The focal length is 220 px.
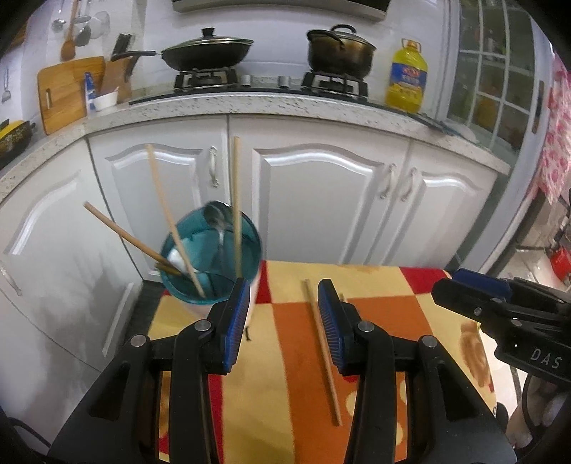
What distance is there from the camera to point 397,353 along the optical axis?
2.59 inches

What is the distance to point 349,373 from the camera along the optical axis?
6.7 cm

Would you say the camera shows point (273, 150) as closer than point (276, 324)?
No

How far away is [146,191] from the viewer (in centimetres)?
54.2

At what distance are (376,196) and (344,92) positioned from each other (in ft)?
1.136

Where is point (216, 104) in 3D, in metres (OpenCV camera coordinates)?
(-0.135, -0.265, 0.384)

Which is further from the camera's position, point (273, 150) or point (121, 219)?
point (121, 219)

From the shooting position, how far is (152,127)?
0.420m

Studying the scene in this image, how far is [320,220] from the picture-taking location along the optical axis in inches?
24.27

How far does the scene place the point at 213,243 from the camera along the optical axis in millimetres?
277

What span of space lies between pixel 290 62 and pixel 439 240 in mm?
962

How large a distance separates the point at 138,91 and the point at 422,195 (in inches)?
49.60

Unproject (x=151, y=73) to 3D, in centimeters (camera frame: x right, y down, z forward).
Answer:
(-64.5, -78.5, 72.1)

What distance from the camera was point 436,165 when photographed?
485 millimetres

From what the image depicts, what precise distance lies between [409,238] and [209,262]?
2.174 ft

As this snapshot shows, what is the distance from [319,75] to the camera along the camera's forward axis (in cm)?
61.7

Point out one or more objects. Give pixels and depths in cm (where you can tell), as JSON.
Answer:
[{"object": "wok", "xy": [203, 54], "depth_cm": 46.3}, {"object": "loose chopstick", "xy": [321, 343]}, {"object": "teal insert", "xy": [211, 264], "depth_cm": 26.3}]

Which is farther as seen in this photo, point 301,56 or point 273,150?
point 301,56
